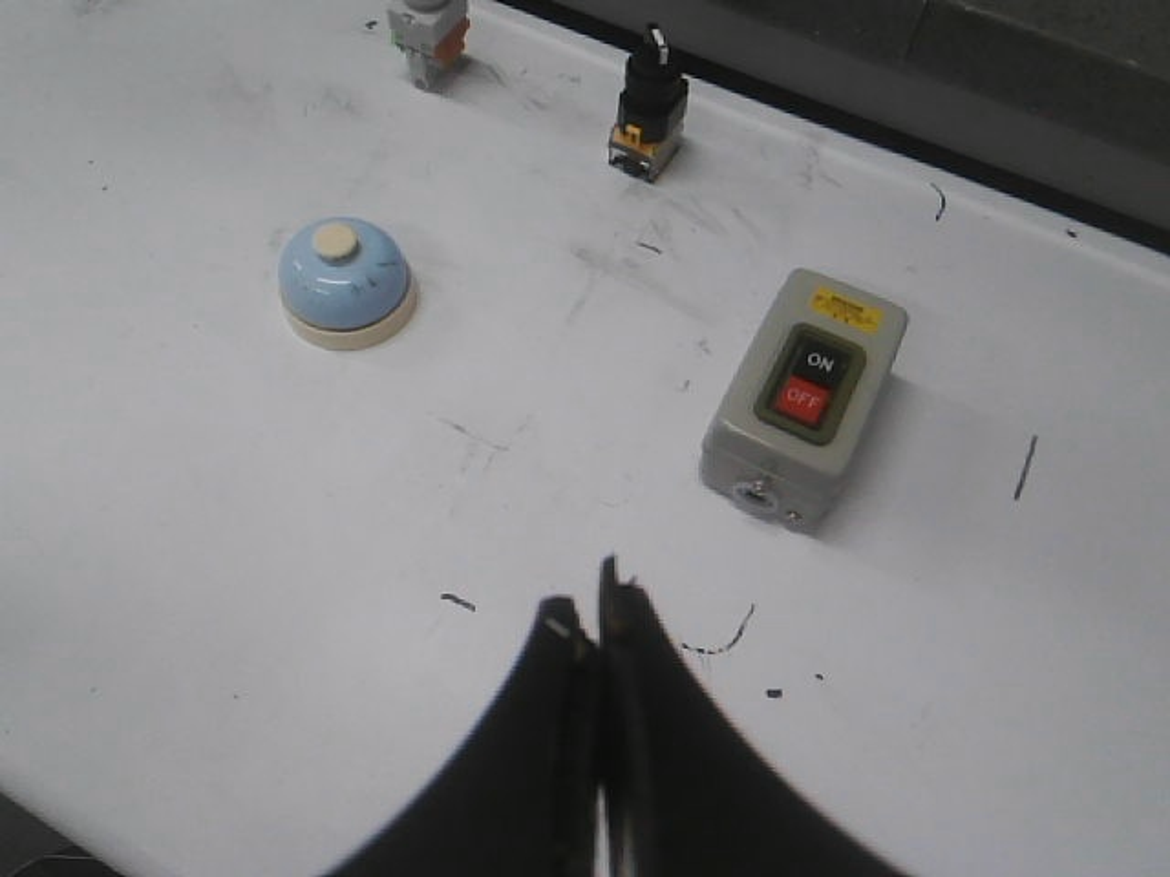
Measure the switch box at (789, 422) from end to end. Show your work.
Physical size: about 10.7 cm
Edge pixels: (753, 512), (846, 283)
Size in the image = sqrt((846 - 753)^2 + (512 - 283)^2) = 247 px
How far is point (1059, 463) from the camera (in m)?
0.413
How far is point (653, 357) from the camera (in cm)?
43.2
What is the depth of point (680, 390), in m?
0.423
